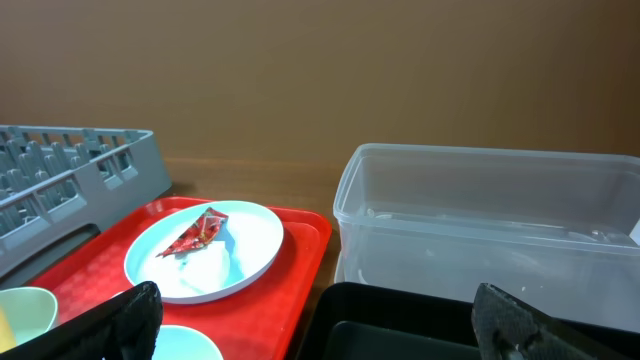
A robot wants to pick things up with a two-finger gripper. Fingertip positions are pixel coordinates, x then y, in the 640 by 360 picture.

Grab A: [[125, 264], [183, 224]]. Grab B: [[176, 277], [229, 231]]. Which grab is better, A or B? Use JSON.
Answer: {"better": "B", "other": "finger_hits_object"}

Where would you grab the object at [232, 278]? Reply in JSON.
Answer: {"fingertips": [[163, 260], [233, 231]]}

